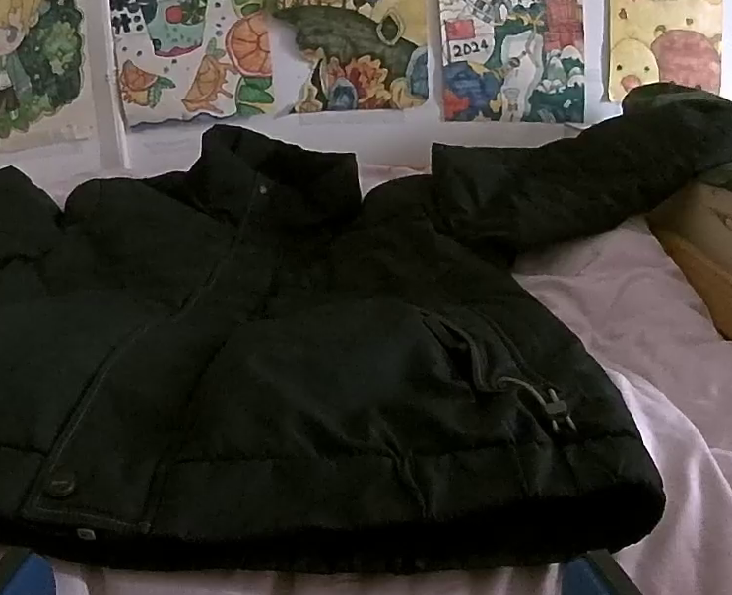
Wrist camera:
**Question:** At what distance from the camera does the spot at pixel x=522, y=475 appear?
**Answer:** The image puts the spot at pixel x=522, y=475 at a depth of 24.1 centimetres.

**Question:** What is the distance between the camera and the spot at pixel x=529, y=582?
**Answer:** The camera's distance to the spot at pixel x=529, y=582 comes out to 23.9 centimetres.

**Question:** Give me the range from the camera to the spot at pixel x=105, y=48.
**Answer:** The depth of the spot at pixel x=105, y=48 is 89.1 centimetres.

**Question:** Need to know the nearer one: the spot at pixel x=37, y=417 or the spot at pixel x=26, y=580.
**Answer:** Of the spot at pixel x=37, y=417 and the spot at pixel x=26, y=580, the shallower in depth is the spot at pixel x=26, y=580.

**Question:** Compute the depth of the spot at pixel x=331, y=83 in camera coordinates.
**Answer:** The image puts the spot at pixel x=331, y=83 at a depth of 95.1 centimetres.

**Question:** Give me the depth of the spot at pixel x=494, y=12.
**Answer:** The depth of the spot at pixel x=494, y=12 is 91.5 centimetres.

